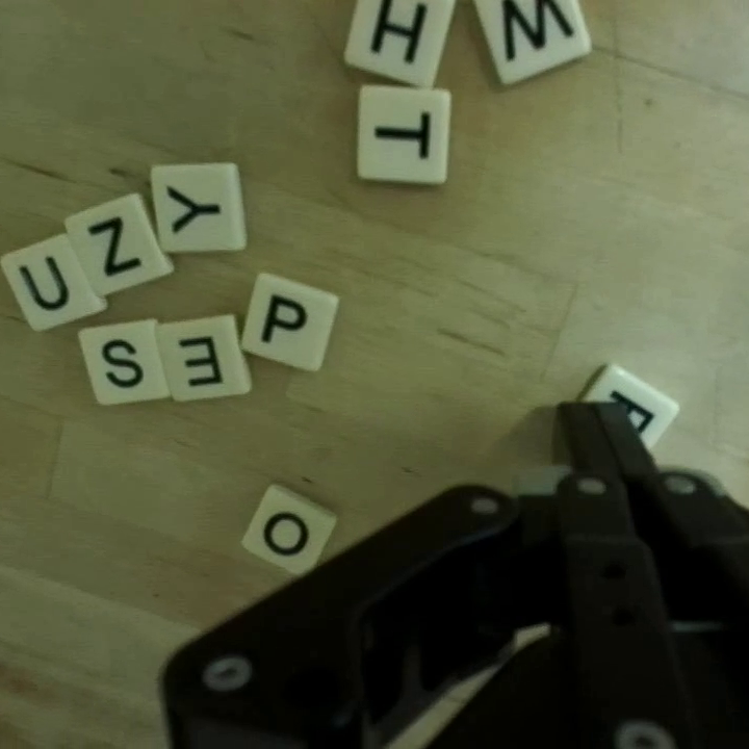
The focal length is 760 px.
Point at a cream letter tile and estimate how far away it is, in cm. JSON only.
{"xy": [659, 406], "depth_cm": 17.3}
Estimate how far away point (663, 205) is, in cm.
16.1
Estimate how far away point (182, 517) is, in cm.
19.3
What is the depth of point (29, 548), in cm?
19.9
